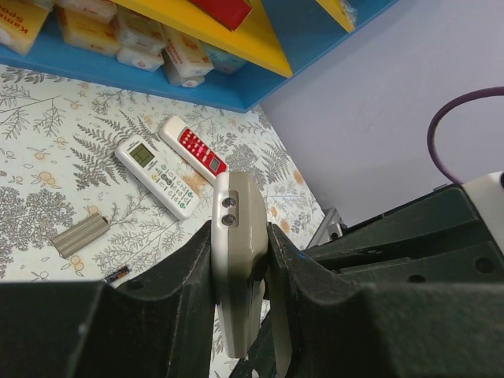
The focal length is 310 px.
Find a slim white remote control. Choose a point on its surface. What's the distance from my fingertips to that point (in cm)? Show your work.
Where the fingertips would meet: at (243, 229), depth ~ 14.9 cm
Slim white remote control: at (161, 180), depth ~ 41.4 cm
Ahead = object depth - fingertip depth = 41.4 - 14.9 = 26.5 cm
Right of the fingertips ~ -11.1 cm
Down from the fingertips ~ -3.3 cm
Distance = sqrt(ahead**2 + right**2 + down**2) = sqrt(26.5**2 + (-11.1)**2 + (-3.3)**2) = 28.9 cm
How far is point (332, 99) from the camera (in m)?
0.735
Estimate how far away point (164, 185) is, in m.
0.413
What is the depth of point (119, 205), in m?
0.377
